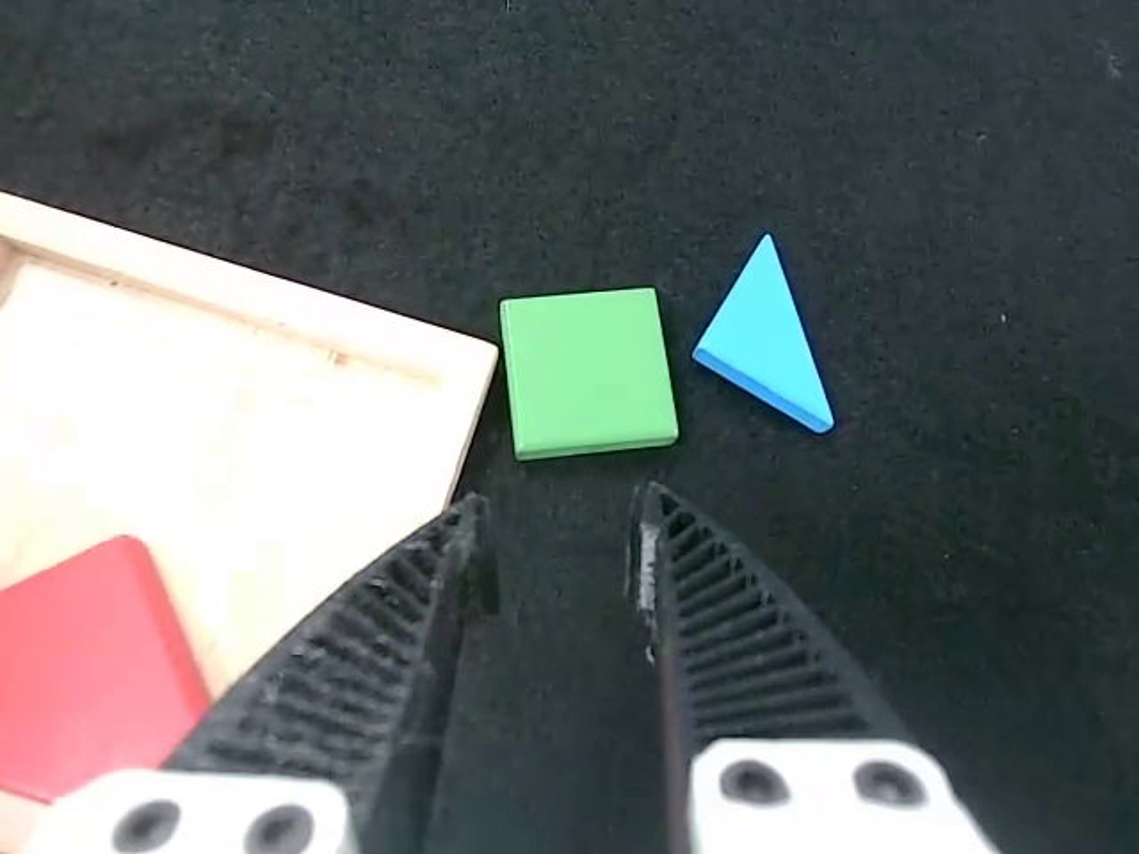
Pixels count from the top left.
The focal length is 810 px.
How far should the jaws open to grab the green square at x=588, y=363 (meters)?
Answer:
In reality, the green square at x=588, y=363 is 0.035 meters wide.
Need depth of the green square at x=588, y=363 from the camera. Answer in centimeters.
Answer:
The green square at x=588, y=363 has a depth from the camera of 17.7 centimeters.
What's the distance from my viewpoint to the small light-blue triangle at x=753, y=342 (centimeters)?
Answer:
In camera coordinates, the small light-blue triangle at x=753, y=342 has a depth of 18.1 centimeters.
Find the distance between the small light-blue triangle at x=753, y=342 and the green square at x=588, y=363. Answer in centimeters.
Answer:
Taking depth into account, the small light-blue triangle at x=753, y=342 and the green square at x=588, y=363 are 3.8 centimeters apart.
